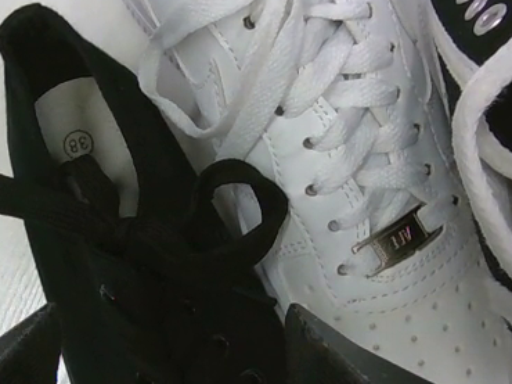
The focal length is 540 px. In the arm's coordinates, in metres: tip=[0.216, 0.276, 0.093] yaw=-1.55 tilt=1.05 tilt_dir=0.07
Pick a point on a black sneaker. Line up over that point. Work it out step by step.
Black sneaker: at (175, 345)
Spot straight below the gripper: (178, 322)
Offset right in the image ≈ -0.001 m
Offset up in the image ≈ -0.007 m
Image right, in the arm's axes = (cos(yaw), sin(yaw)) = (cos(-1.55), sin(-1.55)) = (0.021, -1.000)
Image up, in the arm's axes = (-sin(yaw), cos(yaw)) = (1.000, 0.021)
Move = offset right × image right + offset up × image up = -0.001 × (0.021, -1.000) + (-0.007) × (1.000, 0.021) = (-0.007, 0.001) m
New position = tip + move = (0.216, 0.276) + (-0.007, 0.001) = (0.209, 0.277) m
Distance to move = √((-0.007)² + 0.001²) = 0.007 m
Lined up before moving (within 0.02 m)? 0.007 < 0.02, so yes
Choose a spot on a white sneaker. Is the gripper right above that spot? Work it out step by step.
White sneaker: at (267, 6)
Spot straight below the gripper: (178, 322)
Offset right in the image ≈ 0.028 m
Offset up in the image ≈ 0.078 m
Image right, in the arm's axes = (cos(yaw), sin(yaw)) = (cos(-1.55), sin(-1.55)) = (0.021, -1.000)
Image up, in the arm's axes = (-sin(yaw), cos(yaw)) = (1.000, 0.021)
Move = offset right × image right + offset up × image up = 0.028 × (0.021, -1.000) + 0.078 × (1.000, 0.021) = (0.079, -0.026) m
New position = tip + move = (0.216, 0.276) + (0.079, -0.026) = (0.295, 0.250) m
Distance to move = √(0.079² + (-0.026)²) = 0.083 m
Lined up (within 0.02 m)? 0.083 ≥ 0.02, so no
